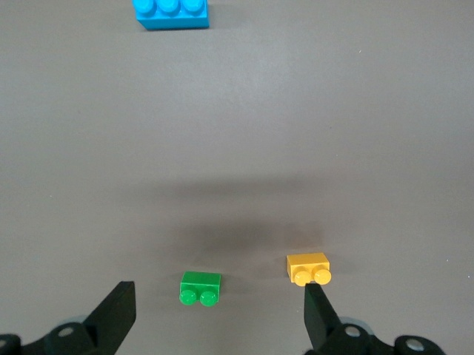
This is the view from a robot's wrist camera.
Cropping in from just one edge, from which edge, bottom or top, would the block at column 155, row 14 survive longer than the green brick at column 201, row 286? bottom
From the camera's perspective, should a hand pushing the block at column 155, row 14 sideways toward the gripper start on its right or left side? left
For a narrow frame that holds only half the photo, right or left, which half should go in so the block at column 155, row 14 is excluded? right
